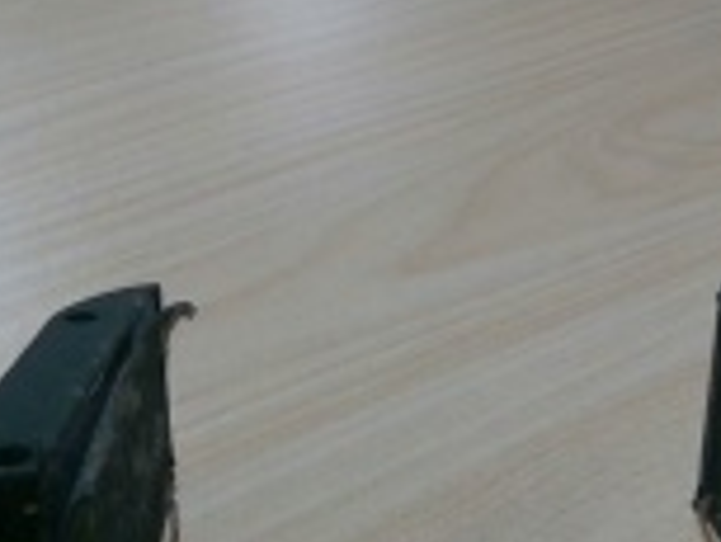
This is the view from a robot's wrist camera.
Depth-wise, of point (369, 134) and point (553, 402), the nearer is point (553, 402).
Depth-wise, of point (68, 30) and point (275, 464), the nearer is point (275, 464).
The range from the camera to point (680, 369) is twenty centimetres.
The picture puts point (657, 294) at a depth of twenty-two centimetres.
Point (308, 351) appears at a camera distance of twenty centimetres.
